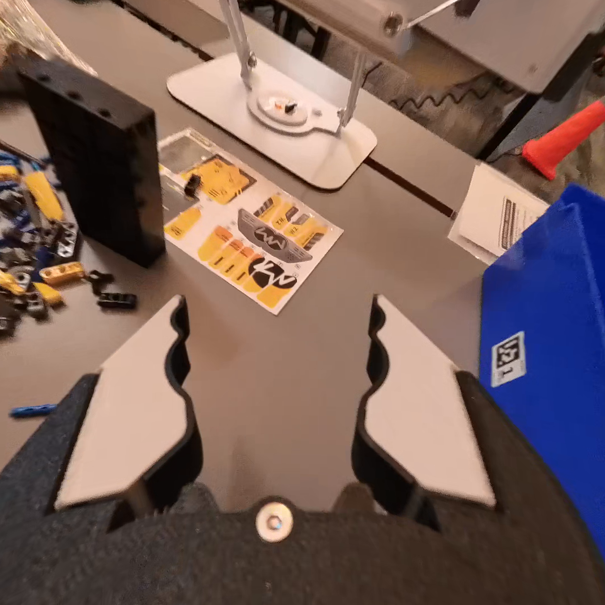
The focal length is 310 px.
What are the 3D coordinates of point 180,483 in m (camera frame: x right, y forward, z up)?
(-0.027, 0.065, -0.041)

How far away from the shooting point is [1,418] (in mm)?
150

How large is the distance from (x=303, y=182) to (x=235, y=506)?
301 mm

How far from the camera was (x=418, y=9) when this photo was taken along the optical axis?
22.4cm

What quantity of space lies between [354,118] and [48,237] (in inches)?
15.42

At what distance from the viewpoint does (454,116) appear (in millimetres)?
2560

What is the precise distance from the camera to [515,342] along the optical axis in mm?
248

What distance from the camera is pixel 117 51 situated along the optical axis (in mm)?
360

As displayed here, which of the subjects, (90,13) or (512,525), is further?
(90,13)

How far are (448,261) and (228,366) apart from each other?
263 mm

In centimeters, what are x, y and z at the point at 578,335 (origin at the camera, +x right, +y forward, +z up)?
(16.3, 19.5, -2.1)

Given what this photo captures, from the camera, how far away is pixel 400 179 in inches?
16.00

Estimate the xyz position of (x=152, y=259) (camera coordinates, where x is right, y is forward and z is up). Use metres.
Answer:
(-0.112, 0.225, 0.031)

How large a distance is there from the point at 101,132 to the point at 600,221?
37.6 cm

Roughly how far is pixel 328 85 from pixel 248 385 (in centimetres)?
46.1

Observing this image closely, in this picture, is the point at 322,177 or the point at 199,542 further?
the point at 322,177

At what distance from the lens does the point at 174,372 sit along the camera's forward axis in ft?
0.298

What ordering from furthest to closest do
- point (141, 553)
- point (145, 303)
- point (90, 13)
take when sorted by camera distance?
point (90, 13), point (145, 303), point (141, 553)

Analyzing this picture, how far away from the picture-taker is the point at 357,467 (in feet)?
0.253

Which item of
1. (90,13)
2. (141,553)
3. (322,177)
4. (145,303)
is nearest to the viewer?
(141,553)

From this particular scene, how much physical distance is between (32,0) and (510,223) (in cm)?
62.4

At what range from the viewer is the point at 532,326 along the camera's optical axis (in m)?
0.239
